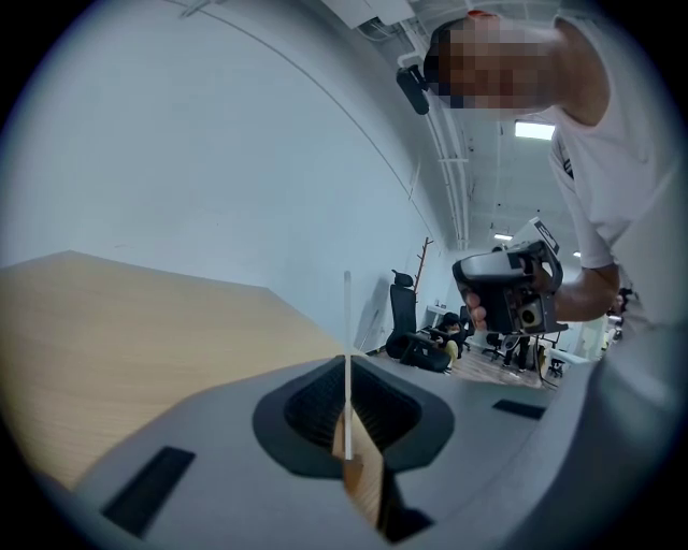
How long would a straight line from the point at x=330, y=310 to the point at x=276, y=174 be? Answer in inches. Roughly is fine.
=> roughly 38 in
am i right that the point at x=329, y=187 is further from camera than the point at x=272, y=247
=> Yes
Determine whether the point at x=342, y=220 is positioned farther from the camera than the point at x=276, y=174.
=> Yes
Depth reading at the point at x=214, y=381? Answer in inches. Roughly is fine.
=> 7 in.
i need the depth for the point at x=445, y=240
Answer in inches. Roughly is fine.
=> It's 147 in away.
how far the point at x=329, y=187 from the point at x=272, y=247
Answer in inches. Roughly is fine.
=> approx 21 in
